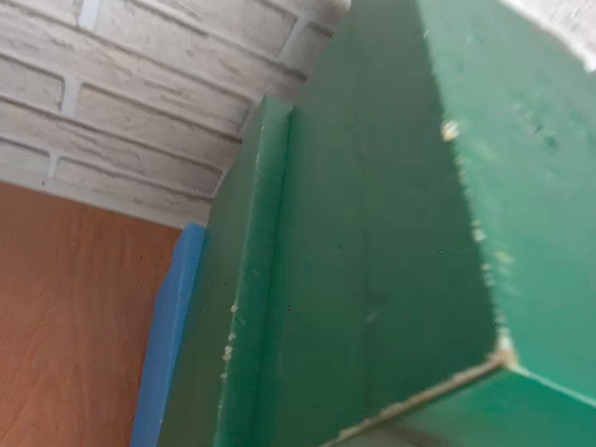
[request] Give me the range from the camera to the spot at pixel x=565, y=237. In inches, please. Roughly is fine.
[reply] 5 in
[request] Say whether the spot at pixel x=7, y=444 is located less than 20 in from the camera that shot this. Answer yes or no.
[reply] yes
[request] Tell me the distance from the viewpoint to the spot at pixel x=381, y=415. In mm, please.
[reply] 104 mm
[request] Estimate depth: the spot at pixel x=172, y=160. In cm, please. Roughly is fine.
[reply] 49 cm
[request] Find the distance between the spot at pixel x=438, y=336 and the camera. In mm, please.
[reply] 100 mm
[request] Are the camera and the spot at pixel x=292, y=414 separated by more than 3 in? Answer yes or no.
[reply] yes
